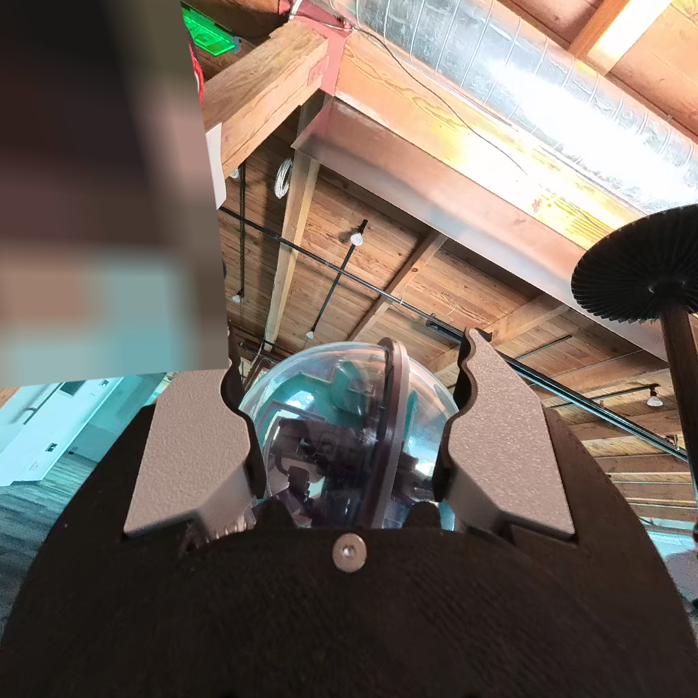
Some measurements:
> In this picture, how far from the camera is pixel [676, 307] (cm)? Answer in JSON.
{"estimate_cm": 73.8}
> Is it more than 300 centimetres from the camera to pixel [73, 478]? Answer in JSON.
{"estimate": true}
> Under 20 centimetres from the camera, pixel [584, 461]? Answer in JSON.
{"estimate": true}
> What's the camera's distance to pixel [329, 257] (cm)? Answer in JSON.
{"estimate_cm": 341.7}
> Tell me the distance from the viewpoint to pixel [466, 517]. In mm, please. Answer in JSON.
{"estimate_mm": 68}
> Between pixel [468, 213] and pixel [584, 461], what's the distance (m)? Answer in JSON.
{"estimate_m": 1.780}
